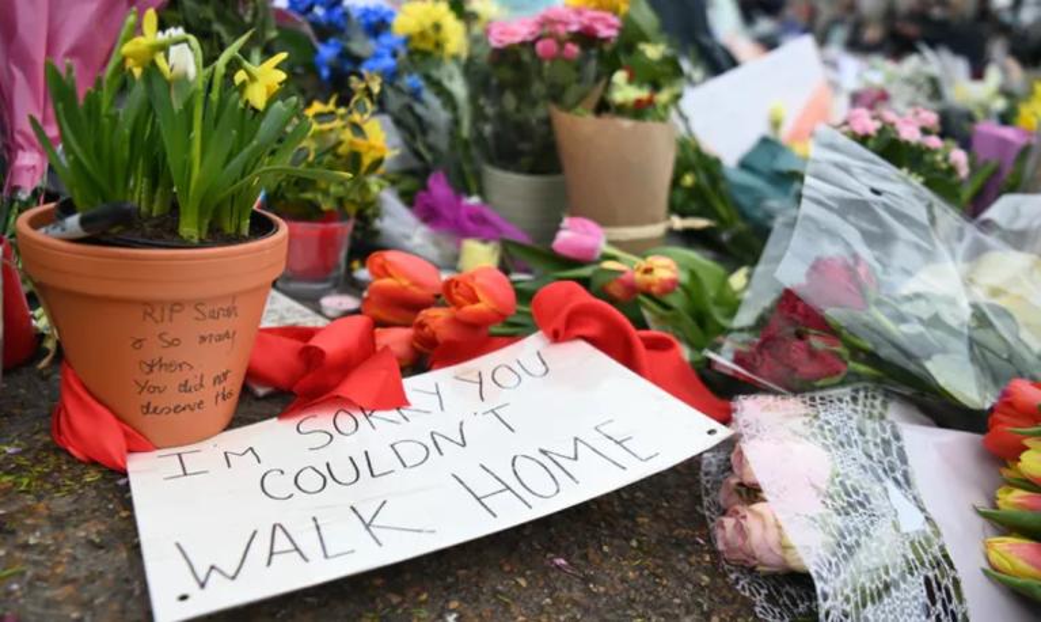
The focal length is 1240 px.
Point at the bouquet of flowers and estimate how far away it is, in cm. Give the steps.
Pixel: (919, 151)
Edge pixels: (851, 110), (981, 188)
Size in the image = sqrt((981 - 851)**2 + (188 - 110)**2) = 152 px
Actual size ~ 14.9 cm
Depth = focal length * actual size / size in the image = 1240 * 14.9 / 152 = 121.6 cm
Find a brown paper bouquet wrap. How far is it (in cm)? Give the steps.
Pixel: (618, 174)
Edge pixels: (584, 116), (658, 245)
Size in the image = sqrt((658 - 584)**2 + (245 - 116)**2) = 149 px
Actual size ~ 14.4 cm
Depth = focal length * actual size / size in the image = 1240 * 14.4 / 149 = 119.8 cm
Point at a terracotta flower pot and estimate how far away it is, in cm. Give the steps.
Pixel: (155, 322)
Edge pixels: (22, 262), (247, 363)
Size in the image = sqrt((247 - 22)**2 + (363 - 262)**2) = 247 px
Actual size ~ 14.8 cm
Depth = focal length * actual size / size in the image = 1240 * 14.8 / 247 = 74.3 cm
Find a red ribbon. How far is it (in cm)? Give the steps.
Pixel: (383, 379)
Edge pixels: (57, 412), (671, 336)
Size in the image = sqrt((671 - 57)**2 + (412 - 336)**2) = 619 px
Actual size ~ 43.7 cm
Depth = focal length * actual size / size in the image = 1240 * 43.7 / 619 = 87.5 cm
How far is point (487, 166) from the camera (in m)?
1.306
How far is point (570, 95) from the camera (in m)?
1.237
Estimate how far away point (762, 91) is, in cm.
156.0
